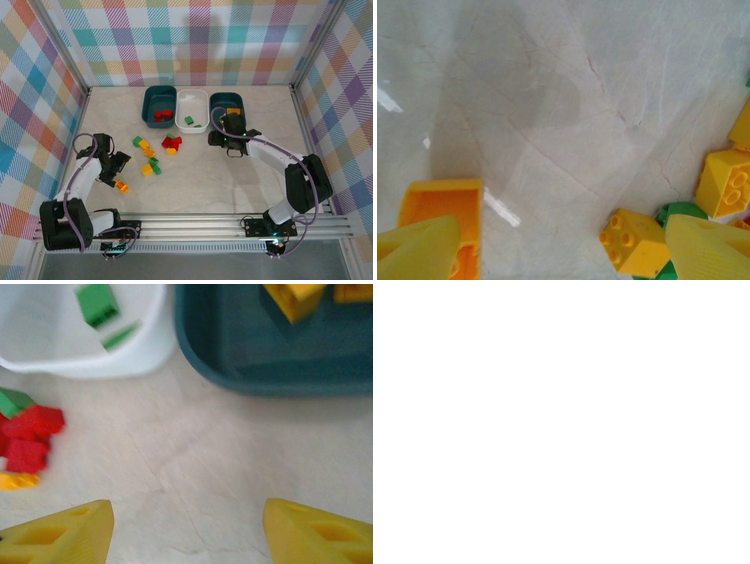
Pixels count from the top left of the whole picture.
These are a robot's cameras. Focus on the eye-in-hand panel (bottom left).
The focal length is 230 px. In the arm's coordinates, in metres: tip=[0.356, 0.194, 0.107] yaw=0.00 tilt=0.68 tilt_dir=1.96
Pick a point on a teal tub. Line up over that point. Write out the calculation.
Teal tub: at (274, 372)
Spot straight below the gripper: (221, 487)
Offset right in the image ≈ 0.045 m
Offset up in the image ≈ 0.086 m
Image right, in the arm's axes = (cos(yaw), sin(yaw)) = (cos(0.00), sin(0.00)) = (1.000, 0.000)
Image up, in the arm's axes = (-sin(yaw), cos(yaw)) = (0.000, 1.000)
Move = offset right × image right + offset up × image up = 0.045 × (1.000, 0.000) + 0.086 × (0.000, 1.000) = (0.045, 0.086) m
Target = tip + move = (0.356, 0.194) + (0.045, 0.086) = (0.401, 0.280) m
Length of the move = √(0.045² + 0.086²) = 0.097 m
Already lined up (within 0.02 m)? 0.097 ≥ 0.02, so no
